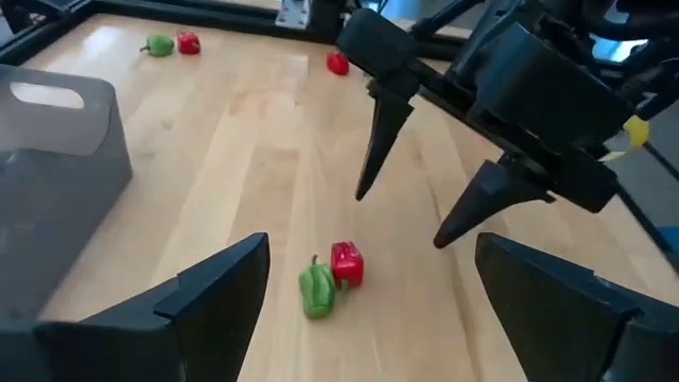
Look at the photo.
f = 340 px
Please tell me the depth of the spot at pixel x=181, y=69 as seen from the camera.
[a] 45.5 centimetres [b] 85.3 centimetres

[a] 45.5 centimetres

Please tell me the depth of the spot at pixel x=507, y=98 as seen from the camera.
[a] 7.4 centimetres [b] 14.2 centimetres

[b] 14.2 centimetres

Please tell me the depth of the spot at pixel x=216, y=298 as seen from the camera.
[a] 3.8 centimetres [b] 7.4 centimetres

[b] 7.4 centimetres

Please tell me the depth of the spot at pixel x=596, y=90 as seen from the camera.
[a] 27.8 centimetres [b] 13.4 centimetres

[b] 13.4 centimetres

